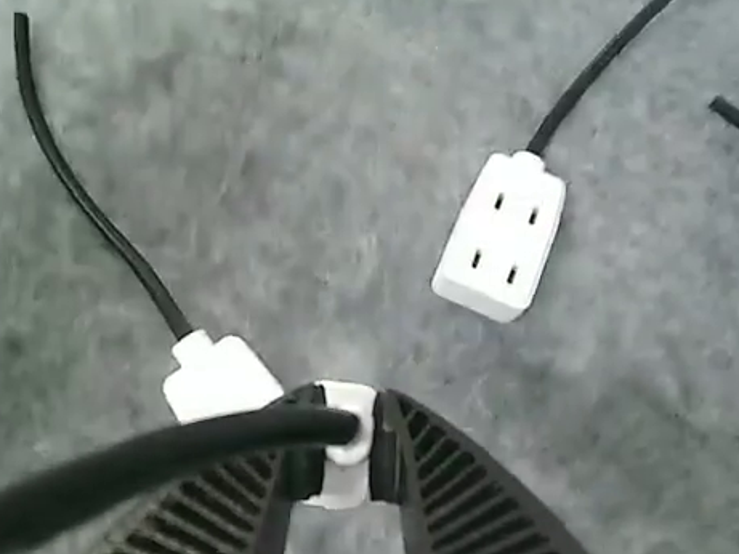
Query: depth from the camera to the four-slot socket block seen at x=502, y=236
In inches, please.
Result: 8.9
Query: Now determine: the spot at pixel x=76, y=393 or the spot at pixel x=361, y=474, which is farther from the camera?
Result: spot at pixel x=76, y=393
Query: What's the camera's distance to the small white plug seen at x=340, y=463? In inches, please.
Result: 5.0
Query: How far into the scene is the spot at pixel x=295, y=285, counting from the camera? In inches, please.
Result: 9.4
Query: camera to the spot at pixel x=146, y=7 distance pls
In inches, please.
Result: 10.3
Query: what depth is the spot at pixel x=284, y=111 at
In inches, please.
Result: 10.0
